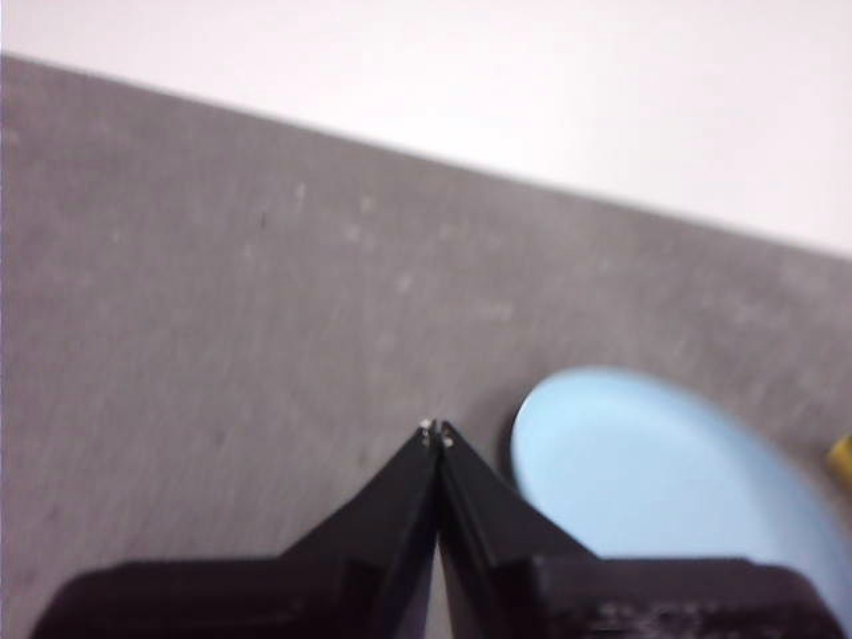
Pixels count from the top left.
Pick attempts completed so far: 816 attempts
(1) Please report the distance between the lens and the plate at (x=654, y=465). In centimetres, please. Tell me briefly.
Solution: Roughly 38 cm.
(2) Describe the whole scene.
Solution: A dark two-fingered gripper reaches in from the bottom over a mottled grey surface. A light blue, rounded, plate-like object lies at the lower right, with part of something yellow at the right edge. A plain white area fills the top of the view beyond the grey surface.
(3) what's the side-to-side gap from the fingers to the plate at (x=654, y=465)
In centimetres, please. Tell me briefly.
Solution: For the plate at (x=654, y=465): 14 cm to the right.
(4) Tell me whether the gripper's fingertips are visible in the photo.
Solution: Yes, the gripper's fingertips are visible.
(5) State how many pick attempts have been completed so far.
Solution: So far, 816 pick attempts have been completed.
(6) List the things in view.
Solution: In view are a dark gripper, a light blue plate-like object, a small part of something yellow, a grey surface and a white area beyond it.
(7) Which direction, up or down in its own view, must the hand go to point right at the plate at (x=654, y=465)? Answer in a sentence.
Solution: Move the hand down.
